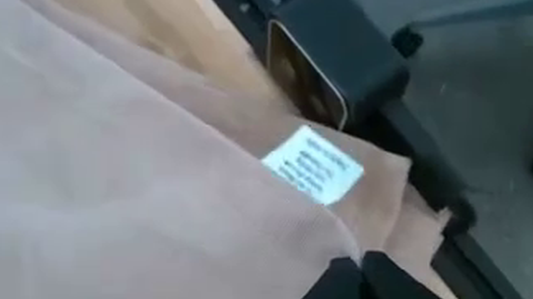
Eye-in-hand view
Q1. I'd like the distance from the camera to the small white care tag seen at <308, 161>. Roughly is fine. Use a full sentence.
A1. From the viewpoint of this photo, the small white care tag seen at <308, 161> is 20 centimeters away.

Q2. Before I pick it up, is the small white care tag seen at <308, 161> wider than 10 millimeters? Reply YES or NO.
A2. YES

